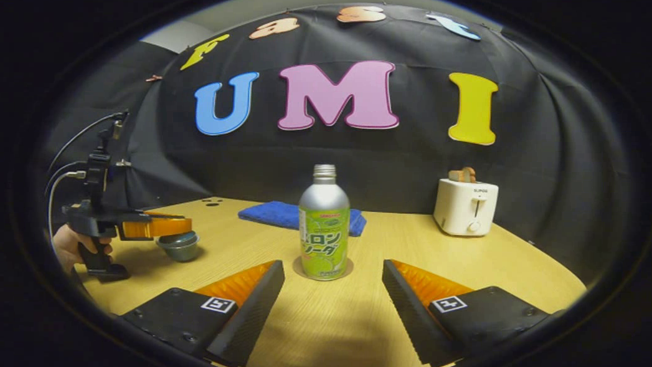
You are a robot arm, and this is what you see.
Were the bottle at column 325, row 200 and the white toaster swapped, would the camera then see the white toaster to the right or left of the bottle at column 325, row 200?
left
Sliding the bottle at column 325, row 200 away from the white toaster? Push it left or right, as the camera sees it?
left
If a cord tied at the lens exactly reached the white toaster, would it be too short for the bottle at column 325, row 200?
no
